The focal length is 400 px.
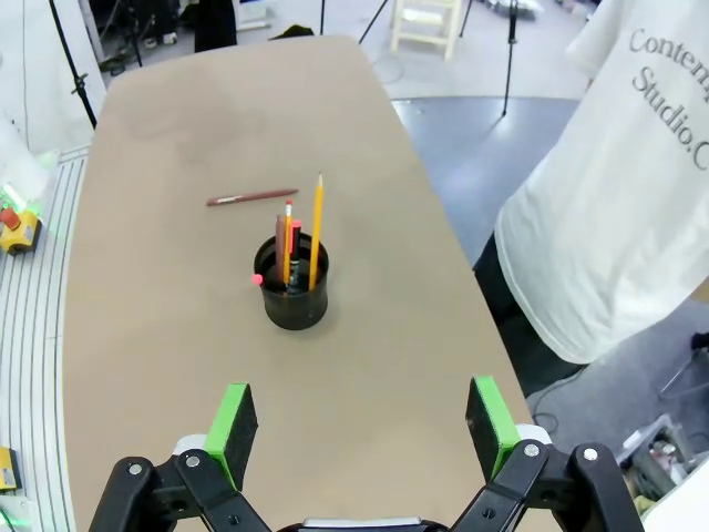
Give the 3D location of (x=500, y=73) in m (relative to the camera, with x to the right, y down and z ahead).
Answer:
(1.035, -1.446, 2.518)

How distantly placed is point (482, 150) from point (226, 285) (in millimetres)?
1916

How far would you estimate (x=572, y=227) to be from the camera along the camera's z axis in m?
0.499

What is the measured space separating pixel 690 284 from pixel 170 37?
322.3cm

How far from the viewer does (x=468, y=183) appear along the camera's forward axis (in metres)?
1.942

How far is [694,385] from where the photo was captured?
1426 mm

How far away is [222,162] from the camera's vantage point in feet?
2.086

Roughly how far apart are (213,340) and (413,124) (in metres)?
1.959

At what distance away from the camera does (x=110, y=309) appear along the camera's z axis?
494 millimetres

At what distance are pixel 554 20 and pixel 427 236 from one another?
4.286 meters

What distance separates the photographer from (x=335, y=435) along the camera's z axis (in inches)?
17.46

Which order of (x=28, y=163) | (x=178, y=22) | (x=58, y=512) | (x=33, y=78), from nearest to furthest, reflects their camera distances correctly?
(x=58, y=512) → (x=28, y=163) → (x=33, y=78) → (x=178, y=22)

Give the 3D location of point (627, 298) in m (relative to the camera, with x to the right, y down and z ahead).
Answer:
(0.367, 0.031, 0.459)

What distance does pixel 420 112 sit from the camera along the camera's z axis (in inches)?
86.76

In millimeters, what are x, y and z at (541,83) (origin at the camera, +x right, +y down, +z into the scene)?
(1366, -1414, 2526)

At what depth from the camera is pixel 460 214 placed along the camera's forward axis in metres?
1.833

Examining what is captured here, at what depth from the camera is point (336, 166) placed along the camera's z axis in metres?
0.644

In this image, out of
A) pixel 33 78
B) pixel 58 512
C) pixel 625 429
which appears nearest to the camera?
pixel 58 512

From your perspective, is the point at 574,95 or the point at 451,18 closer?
the point at 451,18

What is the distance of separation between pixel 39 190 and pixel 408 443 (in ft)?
3.079

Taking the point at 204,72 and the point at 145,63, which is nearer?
the point at 204,72

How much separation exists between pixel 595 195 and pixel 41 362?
92.7cm

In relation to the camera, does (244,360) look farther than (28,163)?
No
